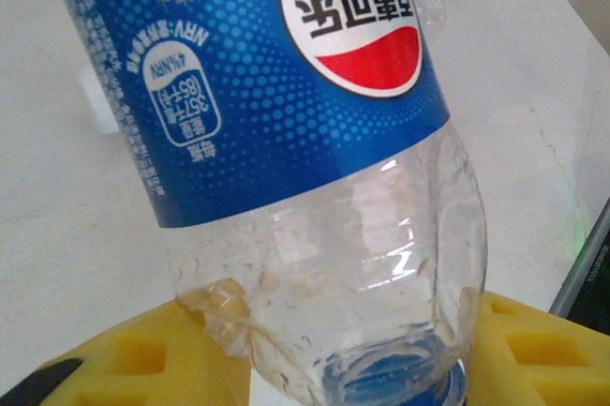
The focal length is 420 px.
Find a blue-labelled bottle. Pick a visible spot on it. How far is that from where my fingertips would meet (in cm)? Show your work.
Where the fingertips would meet: at (350, 312), depth ≈ 9.4 cm
Blue-labelled bottle: at (249, 27), depth ≈ 6.2 cm
Forward = object depth - fingertip depth = 6.2 - 9.4 = -3.2 cm
Right of the fingertips ≈ -1.6 cm
Down from the fingertips ≈ -5.4 cm
Total distance = √(forward² + right² + down²) = √((-3.2)² + (-1.6)² + (-5.4)²) = 6.5 cm
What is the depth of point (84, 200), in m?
0.201
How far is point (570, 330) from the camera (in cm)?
6.9
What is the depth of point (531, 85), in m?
0.394
